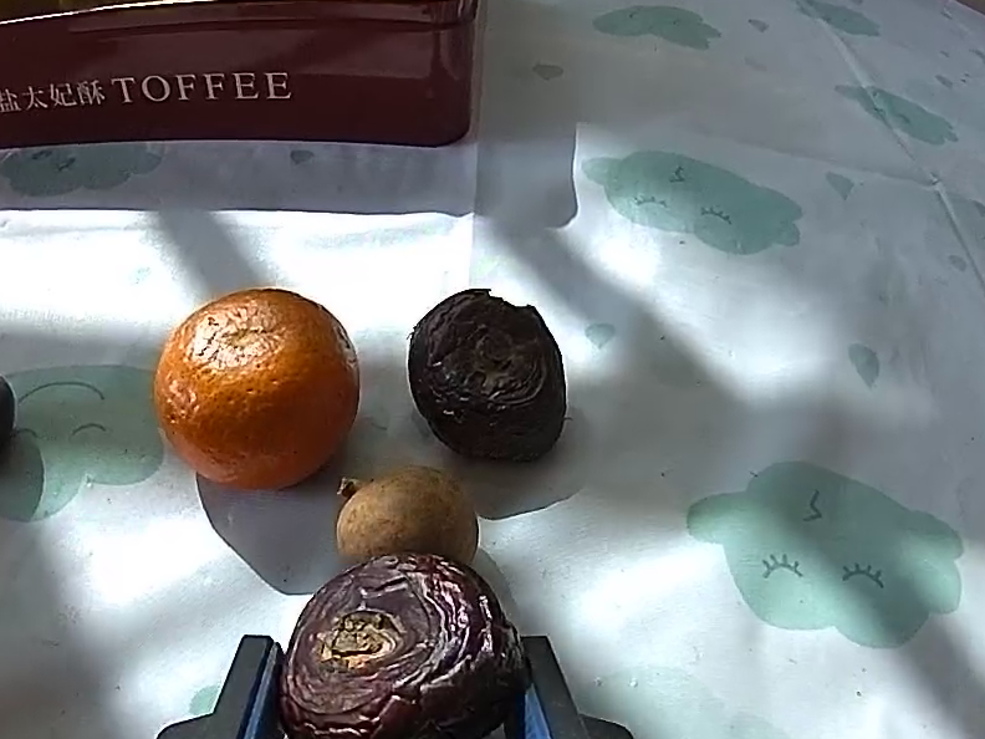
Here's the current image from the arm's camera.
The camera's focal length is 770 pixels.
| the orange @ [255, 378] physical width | 4 cm |
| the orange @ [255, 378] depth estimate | 14 cm |
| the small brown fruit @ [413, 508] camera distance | 13 cm |
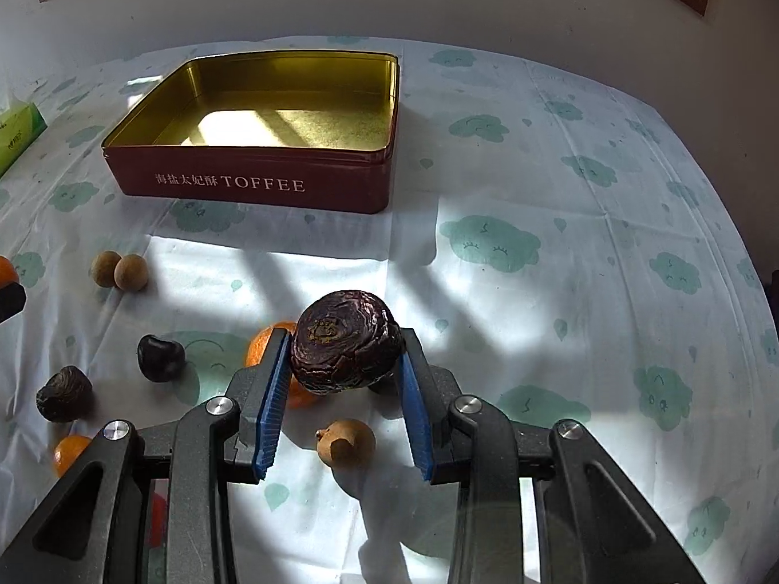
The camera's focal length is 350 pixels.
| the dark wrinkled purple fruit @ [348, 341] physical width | 3 cm |
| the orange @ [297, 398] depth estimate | 15 cm |
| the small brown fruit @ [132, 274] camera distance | 20 cm |
